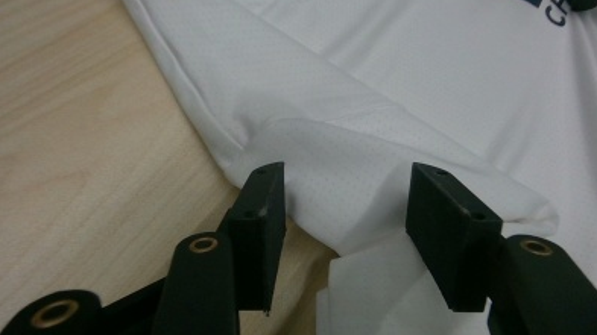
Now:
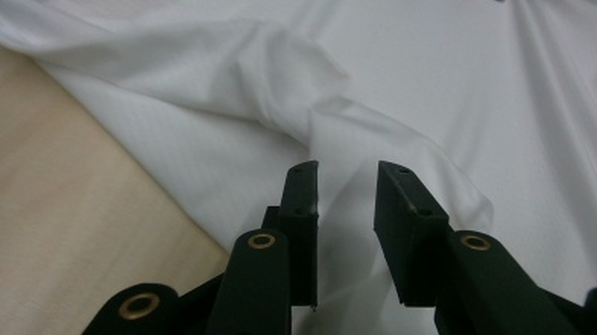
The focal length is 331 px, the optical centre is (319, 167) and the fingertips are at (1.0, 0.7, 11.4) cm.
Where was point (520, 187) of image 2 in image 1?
[558, 193]
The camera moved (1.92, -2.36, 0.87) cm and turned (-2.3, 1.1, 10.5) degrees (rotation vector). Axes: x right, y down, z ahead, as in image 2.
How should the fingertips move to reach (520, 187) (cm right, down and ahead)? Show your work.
In image 1: (558, 193)
Lens distortion: small
With the camera's turn undone = (558, 193) rotated by (2.3, -1.1, -10.5) degrees = (548, 137)
Disparity in y = 137 - 187 = -50 px
Pixels from centre = 137 - 167 = -30 px
Depth = (focal length × move down - pixels from centre × move ahead) / disparity = (331 × (-2.36) - (-30) × 0.87) / (-50) = (-781.16 - (-26.1)) / (-50) = -755.06 / (-50) = 15.1 cm
Right of the camera = (x - centre x) × depth / focal length = (520 - 319) × 15.1 / 331 = 9.2 cm
Down from the camera = (y - centre y) × depth / focal length = (187 - 167) × 15.1 / 331 = 0.9 cm
From the fingertips = (right, down, depth) - fingertips = (9.2, 0.9, 15.1) - (1.0, 0.7, 11.4) = (8.2, 0.2, 3.7) cm
Is that point where the fingertips would close? no
